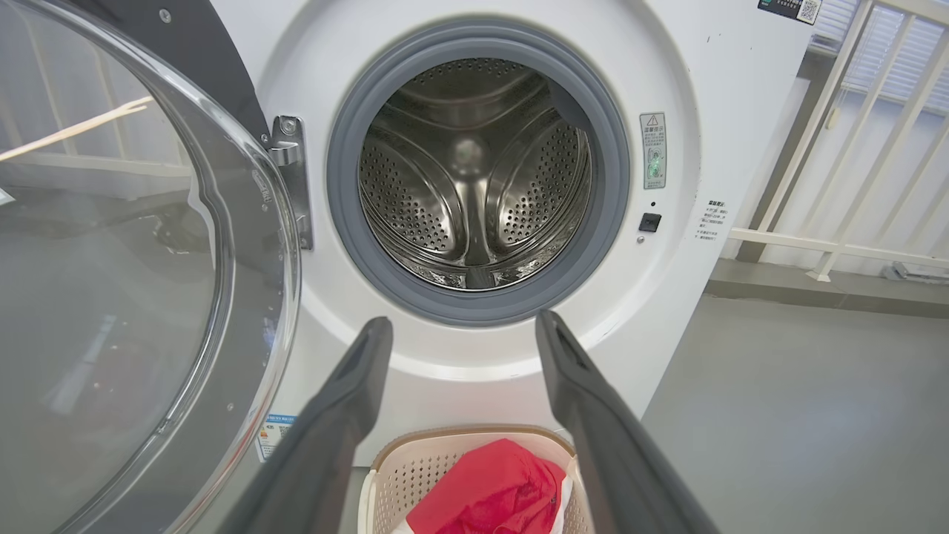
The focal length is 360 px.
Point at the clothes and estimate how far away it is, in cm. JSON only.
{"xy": [488, 489], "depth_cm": 39.4}
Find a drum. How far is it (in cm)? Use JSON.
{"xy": [474, 170], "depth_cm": 66.3}
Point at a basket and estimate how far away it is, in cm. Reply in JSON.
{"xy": [460, 431], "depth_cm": 48.6}
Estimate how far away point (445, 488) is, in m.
0.402
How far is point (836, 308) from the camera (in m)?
1.233
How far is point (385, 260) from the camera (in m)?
0.424
